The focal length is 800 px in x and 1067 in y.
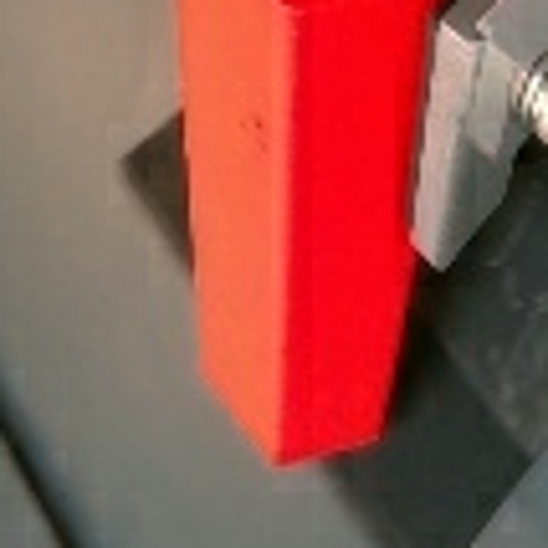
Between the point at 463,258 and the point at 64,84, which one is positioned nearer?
the point at 463,258

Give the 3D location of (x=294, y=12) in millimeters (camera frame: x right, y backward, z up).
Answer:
(3, -108, 27)

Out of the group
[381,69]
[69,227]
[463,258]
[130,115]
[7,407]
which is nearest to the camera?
[381,69]

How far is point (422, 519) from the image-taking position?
7.57 inches

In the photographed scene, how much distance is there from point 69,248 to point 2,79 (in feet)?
0.189

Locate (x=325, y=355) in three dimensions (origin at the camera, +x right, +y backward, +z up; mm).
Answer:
(10, -156, -12)

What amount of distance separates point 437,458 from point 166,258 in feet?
0.362

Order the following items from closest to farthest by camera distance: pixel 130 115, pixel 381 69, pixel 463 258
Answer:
pixel 381 69, pixel 463 258, pixel 130 115

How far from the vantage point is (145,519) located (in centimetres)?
28.5

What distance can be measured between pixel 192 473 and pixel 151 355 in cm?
3.3

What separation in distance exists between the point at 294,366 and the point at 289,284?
0.062 feet

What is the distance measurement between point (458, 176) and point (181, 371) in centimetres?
16.3

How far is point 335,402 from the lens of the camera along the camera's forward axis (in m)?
0.167

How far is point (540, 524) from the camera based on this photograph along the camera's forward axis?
0.206 metres

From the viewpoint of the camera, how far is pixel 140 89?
0.877 ft

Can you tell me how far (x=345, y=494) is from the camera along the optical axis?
7.72 inches

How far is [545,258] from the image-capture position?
19.2 cm

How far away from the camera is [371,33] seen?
0.112 metres

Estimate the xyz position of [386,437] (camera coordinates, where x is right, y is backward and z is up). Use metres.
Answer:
(0.028, -0.199, -0.030)

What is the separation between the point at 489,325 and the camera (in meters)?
0.201

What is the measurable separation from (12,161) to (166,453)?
0.105 metres

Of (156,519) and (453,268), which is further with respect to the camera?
(156,519)
